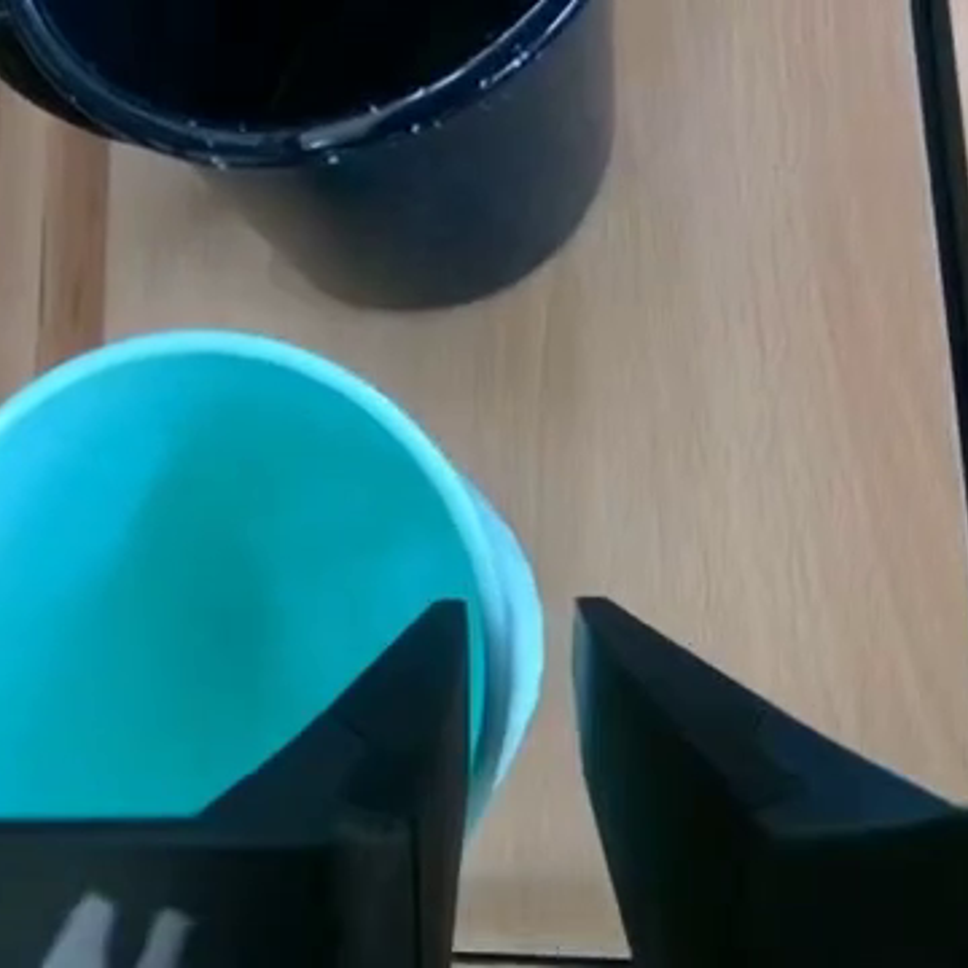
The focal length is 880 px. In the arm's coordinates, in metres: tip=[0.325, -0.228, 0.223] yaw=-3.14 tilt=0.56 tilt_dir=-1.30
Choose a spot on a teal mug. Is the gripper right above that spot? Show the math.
Teal mug: pixel (200, 522)
Spot straight below the gripper: (557, 640)
Error right in the picture ≈ -0.054 m
Error up in the picture ≈ 0.018 m
Picture right, in the arm's axes = (cos(yaw), sin(yaw)) = (cos(-3.14), sin(-3.14)) = (-1.000, -0.002)
Picture up, in the arm's axes = (-sin(yaw), cos(yaw)) = (0.002, -1.000)
Move = error right · picture right + error up · picture up = -0.054 · (-1.000, -0.002) + 0.018 · (0.002, -1.000) = (0.054, -0.018) m
New position = tip + move = (0.325, -0.228) + (0.054, -0.018) = (0.379, -0.246) m
Distance to move = √(0.054² + (-0.018)²) = 0.057 m
Lined up (within 0.02 m)? 0.057 ≥ 0.02, so no
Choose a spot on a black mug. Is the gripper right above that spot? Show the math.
Black mug: pixel (396, 125)
Spot straight below the gripper: (557, 640)
Error right in the picture ≈ -0.016 m
Error up in the picture ≈ 0.067 m
Picture right, in the arm's axes = (cos(yaw), sin(yaw)) = (cos(-3.14), sin(-3.14)) = (-1.000, -0.002)
Picture up, in the arm's axes = (-sin(yaw), cos(yaw)) = (0.002, -1.000)
Move = error right · picture right + error up · picture up = -0.016 · (-1.000, -0.002) + 0.067 · (0.002, -1.000) = (0.016, -0.067) m
New position = tip + move = (0.325, -0.228) + (0.016, -0.067) = (0.341, -0.295) m
Distance to move = √(0.016² + (-0.067)²) = 0.069 m
Lined up (within 0.02 m)? 0.069 ≥ 0.02, so no
